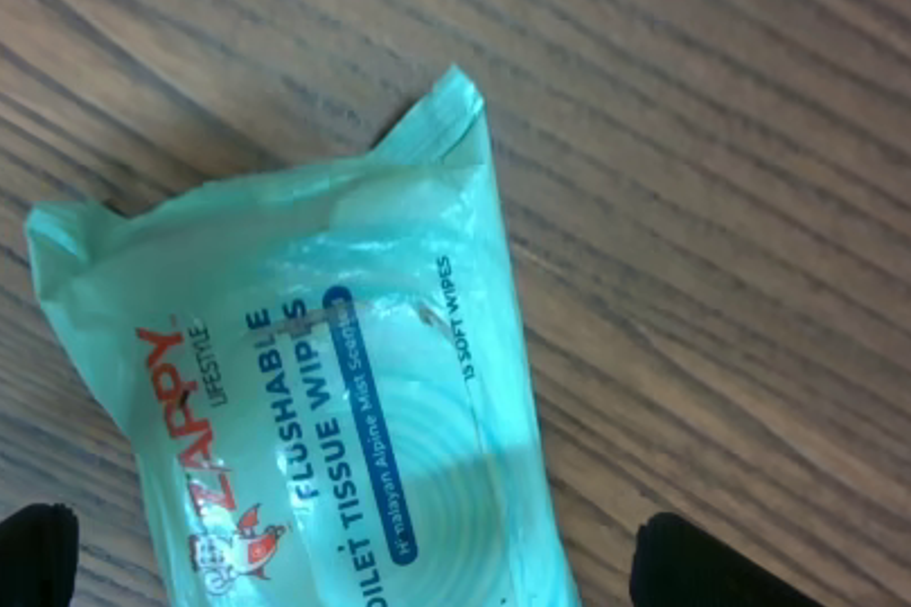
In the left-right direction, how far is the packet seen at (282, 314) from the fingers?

Left: 1.2 centimeters.

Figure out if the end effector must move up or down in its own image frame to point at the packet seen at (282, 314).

Up.

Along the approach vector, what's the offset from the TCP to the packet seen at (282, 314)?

3.0 centimeters.

